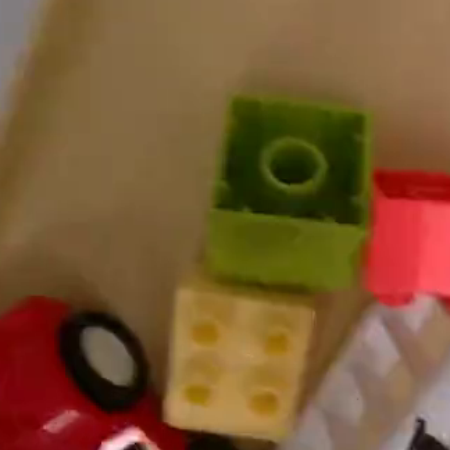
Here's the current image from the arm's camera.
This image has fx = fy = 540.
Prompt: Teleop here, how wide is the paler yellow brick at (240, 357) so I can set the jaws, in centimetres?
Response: 3

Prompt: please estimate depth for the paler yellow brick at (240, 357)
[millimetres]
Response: 130

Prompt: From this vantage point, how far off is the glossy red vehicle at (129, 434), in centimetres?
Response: 13

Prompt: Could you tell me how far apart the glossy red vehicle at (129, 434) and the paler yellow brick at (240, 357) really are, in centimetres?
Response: 3

